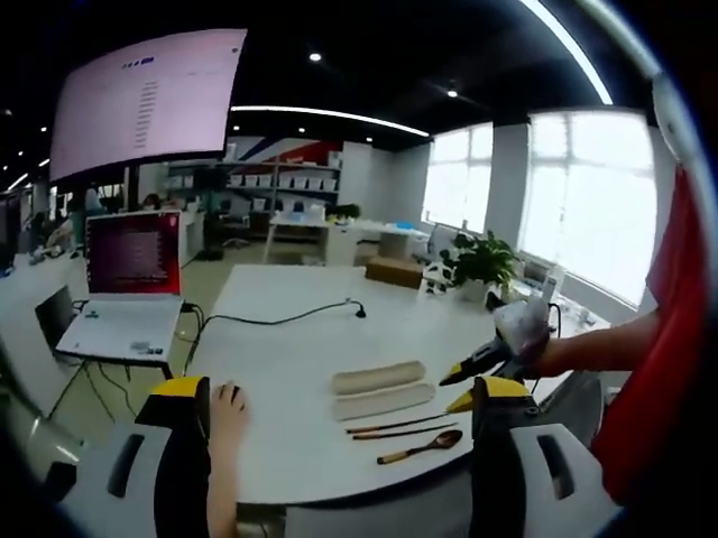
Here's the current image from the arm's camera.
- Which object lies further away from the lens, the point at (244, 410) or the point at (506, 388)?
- the point at (244, 410)
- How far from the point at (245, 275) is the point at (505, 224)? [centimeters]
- 300 cm
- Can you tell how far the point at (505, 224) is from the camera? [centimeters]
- 258 cm
